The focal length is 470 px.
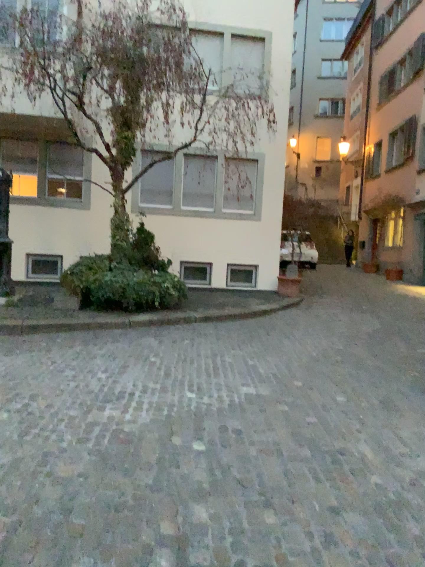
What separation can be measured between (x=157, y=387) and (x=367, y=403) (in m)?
1.77

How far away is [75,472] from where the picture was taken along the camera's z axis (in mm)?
2516

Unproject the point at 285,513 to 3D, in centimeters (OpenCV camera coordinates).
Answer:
(36, 114, 226)

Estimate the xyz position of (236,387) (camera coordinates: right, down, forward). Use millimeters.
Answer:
(219, 956, 4070)

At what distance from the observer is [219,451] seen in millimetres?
2873

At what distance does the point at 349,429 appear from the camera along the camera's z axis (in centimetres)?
336

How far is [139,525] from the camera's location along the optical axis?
2.09 m

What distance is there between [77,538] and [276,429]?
1.65 m

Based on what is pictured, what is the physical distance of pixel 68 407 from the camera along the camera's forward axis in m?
3.44

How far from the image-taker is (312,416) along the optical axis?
11.7ft

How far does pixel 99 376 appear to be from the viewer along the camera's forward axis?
13.5ft

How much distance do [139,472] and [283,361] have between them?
2.56 metres

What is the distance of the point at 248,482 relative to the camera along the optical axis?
2525 mm

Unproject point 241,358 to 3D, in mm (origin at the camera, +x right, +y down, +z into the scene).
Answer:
(308, 847, 4879)

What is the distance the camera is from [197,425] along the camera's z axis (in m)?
3.27

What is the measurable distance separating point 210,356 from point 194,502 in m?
2.67
